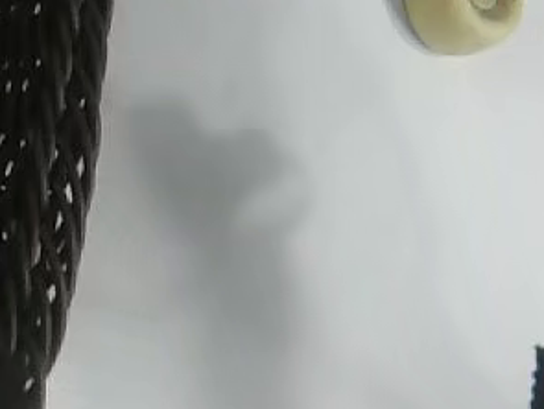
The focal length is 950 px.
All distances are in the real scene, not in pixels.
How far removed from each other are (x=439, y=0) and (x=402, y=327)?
0.575 ft

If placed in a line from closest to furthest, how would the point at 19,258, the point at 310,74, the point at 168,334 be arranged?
the point at 19,258 → the point at 168,334 → the point at 310,74

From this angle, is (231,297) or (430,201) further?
(430,201)

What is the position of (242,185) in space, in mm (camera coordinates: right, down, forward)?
(-13, -9, 430)

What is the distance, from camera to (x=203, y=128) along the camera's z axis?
419mm

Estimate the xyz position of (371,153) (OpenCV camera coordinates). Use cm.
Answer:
(5.1, -2.6, 48.9)

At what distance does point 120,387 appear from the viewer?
14.83 inches

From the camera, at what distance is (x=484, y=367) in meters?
0.533

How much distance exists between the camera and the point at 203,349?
40.6cm

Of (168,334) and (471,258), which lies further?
(471,258)

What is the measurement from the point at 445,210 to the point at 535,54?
5.66 inches

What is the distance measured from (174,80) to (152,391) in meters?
0.132

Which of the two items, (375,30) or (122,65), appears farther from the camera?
(375,30)

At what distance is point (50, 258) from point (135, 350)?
0.160 meters

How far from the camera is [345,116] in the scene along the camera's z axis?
48.0 cm

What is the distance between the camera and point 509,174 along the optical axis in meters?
0.569

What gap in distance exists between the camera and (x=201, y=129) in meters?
0.418

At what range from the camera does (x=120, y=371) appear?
0.378 meters

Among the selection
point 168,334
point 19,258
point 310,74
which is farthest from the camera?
point 310,74

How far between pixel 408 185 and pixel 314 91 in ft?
0.260

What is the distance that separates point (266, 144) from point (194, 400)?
12.1cm

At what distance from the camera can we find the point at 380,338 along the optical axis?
0.479 meters

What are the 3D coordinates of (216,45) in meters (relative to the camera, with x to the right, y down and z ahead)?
(-0.025, -0.072, 0.429)
